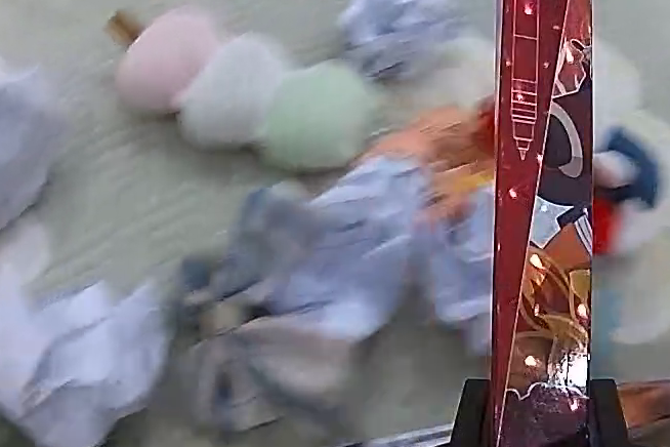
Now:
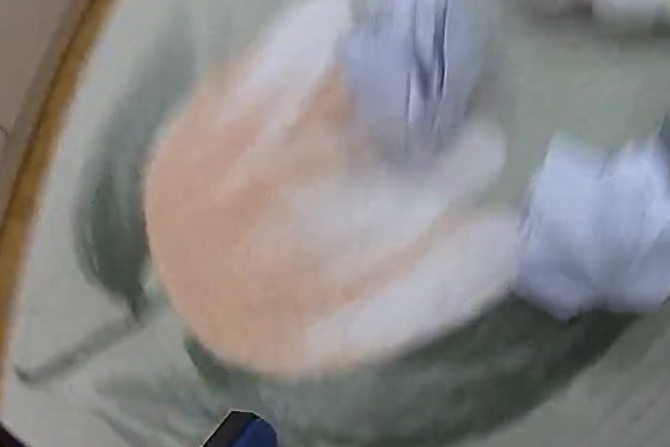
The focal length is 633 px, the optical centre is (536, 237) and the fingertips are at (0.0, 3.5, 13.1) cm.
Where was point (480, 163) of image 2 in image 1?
[21, 268]
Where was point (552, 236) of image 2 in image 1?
out of view
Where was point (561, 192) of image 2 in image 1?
out of view
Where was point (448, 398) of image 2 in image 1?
out of view
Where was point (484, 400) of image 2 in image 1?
out of view
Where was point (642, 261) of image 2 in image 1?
[50, 407]
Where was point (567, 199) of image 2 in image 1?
out of view
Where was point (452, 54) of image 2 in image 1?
[0, 155]
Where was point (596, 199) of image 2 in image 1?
[20, 330]
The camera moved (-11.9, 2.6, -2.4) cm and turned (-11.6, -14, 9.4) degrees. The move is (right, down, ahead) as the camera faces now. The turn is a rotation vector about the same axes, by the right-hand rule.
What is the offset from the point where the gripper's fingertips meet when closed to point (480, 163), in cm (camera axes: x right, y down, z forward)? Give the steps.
In image 1: (21, 268)
Lens distortion: too large to triangulate
Depth ≈ 24.2 cm
Right of the camera = (x - centre x) · depth / focal length = (480 - 536) · 24.2 / 633 = -2.1 cm
Down from the camera = (y - centre y) · depth / focal length = (163 - 237) · 24.2 / 633 = -2.8 cm
From the fingertips = (right, down, depth) - fingertips = (-2.1, -2.8, 24.2) - (0.0, 3.5, 13.1) = (-2.1, -6.3, 11.1) cm
Is that point where the fingertips would close? no
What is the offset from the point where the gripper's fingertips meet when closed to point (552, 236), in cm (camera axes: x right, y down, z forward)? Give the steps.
In image 1: out of view, so can't triangulate
Depth ≈ 19.2 cm
Right of the camera = (x - centre x) · depth / focal length = (552 - 536) · 19.2 / 633 = 0.5 cm
Down from the camera = (y - centre y) · depth / focal length = (236 - 237) · 19.2 / 633 = 0.0 cm
From the fingertips = (right, down, depth) - fingertips = (0.5, 0.0, 19.2) - (0.0, 3.5, 13.1) = (0.5, -3.5, 6.1) cm
Is that point where the fingertips would close? no
